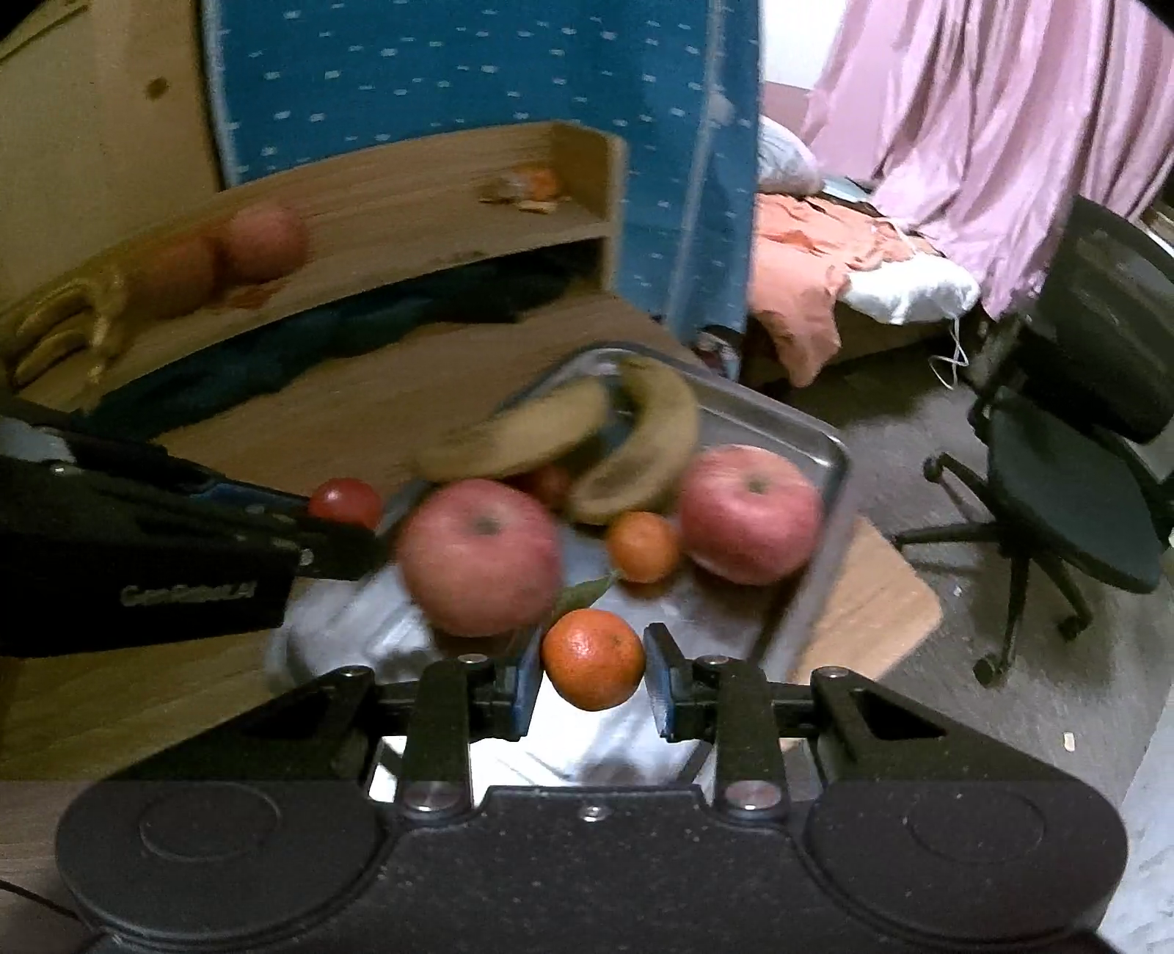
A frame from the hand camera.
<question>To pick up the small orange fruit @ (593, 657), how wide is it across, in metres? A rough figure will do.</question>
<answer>0.03 m</answer>
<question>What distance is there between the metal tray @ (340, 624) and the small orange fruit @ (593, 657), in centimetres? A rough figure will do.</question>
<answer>16 cm</answer>
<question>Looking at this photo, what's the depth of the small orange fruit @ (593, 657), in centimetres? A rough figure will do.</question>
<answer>13 cm</answer>
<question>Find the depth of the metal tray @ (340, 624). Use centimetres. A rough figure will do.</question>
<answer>24 cm</answer>
